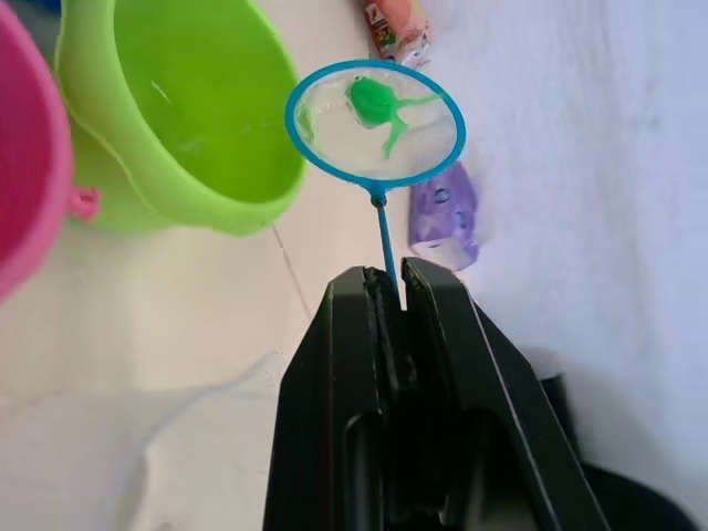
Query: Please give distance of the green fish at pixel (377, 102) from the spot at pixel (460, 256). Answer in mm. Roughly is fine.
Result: Around 482 mm
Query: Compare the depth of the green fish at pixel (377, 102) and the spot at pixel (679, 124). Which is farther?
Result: The spot at pixel (679, 124)
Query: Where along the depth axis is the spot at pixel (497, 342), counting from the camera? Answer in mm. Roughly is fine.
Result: Around 64 mm
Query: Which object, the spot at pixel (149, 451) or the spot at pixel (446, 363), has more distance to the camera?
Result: The spot at pixel (149, 451)
